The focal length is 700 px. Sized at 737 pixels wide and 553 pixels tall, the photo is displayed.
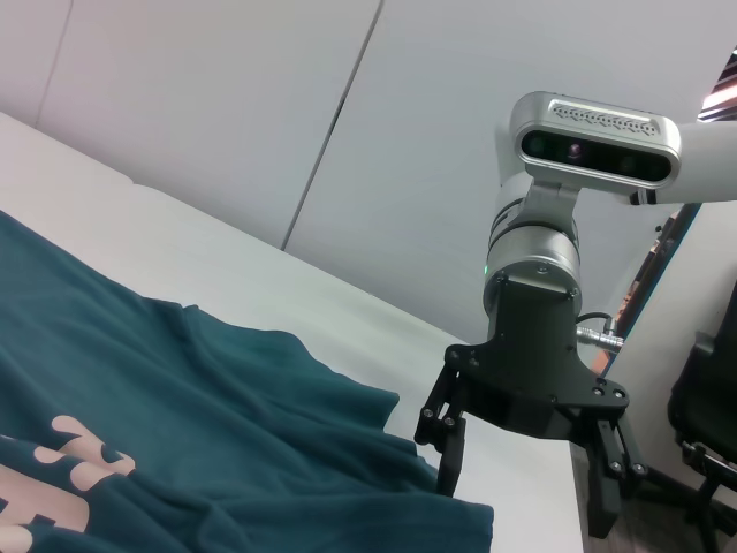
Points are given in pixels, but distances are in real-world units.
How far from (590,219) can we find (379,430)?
0.464 metres

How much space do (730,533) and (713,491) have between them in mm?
161

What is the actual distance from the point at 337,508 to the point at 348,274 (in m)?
0.546

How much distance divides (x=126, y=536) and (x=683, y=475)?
78.62 inches

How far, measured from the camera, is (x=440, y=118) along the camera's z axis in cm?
86.0

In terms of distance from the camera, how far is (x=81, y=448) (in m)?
0.342

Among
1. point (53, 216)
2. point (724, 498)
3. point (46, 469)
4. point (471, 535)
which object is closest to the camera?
point (46, 469)

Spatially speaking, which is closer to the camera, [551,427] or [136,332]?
[551,427]

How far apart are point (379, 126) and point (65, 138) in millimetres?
439

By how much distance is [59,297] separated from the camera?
0.502m

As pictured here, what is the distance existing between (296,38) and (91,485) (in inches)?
26.88

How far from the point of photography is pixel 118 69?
939 mm

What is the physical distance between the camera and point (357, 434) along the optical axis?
46.8 centimetres

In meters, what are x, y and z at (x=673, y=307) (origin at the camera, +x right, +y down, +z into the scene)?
(0.844, 0.069, 1.916)

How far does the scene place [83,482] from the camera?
12.90 inches

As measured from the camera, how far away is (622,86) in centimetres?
81.1

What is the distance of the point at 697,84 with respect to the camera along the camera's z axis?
79.5cm

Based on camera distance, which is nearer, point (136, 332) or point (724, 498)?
point (136, 332)

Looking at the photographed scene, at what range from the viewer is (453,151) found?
2.837 ft

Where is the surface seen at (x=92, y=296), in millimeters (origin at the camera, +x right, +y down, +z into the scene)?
(-201, 11, 529)

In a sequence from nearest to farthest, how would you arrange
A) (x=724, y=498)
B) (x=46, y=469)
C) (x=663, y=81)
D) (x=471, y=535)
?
(x=46, y=469), (x=471, y=535), (x=663, y=81), (x=724, y=498)

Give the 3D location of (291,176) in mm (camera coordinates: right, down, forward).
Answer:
(-90, -137, 915)

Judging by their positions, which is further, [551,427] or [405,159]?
[405,159]
